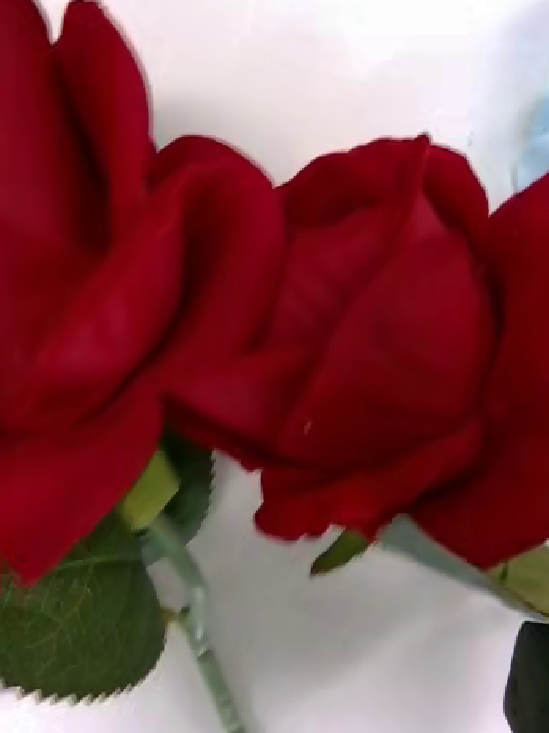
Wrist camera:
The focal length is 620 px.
Input: Tell me how far into the scene pixel x=255, y=639 sits, measured from the camera.
Output: 0.179 m
Input: What's nearer the camera in this picture, pixel x=350, y=653 or pixel x=285, y=25?
Output: Pixel x=285, y=25
Input: please estimate depth for pixel x=175, y=692
Output: 0.176 m
Input: Give the depth of pixel x=82, y=478 relative to the camera.
Output: 0.090 m
